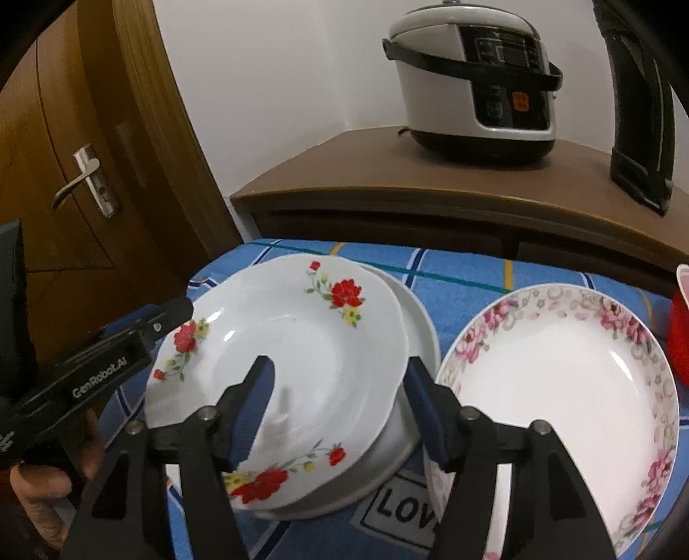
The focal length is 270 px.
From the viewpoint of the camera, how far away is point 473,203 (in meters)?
0.202

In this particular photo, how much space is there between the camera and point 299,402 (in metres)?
0.143

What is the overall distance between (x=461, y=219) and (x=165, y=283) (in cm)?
54.1

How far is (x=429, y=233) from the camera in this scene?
0.820 feet

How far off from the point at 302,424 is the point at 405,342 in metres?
0.071

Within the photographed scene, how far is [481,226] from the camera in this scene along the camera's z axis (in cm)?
21.7

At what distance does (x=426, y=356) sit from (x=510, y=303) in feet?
0.194

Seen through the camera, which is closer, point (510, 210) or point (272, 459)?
point (272, 459)

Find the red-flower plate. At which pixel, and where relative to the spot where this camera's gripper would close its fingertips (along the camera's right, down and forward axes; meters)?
(293, 353), offset (-0.029, 0.002, 0.040)

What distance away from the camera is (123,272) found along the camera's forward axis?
387 millimetres

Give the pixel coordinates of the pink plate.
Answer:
(560, 366)

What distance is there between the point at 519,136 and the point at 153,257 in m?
0.620

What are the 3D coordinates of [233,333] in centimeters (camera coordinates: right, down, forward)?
(-7.8, 3.0, 19.0)

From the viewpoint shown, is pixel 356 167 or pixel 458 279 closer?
pixel 458 279

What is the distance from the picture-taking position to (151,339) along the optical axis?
12.2cm

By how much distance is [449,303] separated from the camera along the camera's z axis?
6.87 inches

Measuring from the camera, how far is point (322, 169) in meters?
0.334

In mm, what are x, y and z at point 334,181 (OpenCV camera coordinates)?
(-2, -129, 283)

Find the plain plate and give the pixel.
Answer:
(415, 327)

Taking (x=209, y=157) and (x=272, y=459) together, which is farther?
(x=209, y=157)
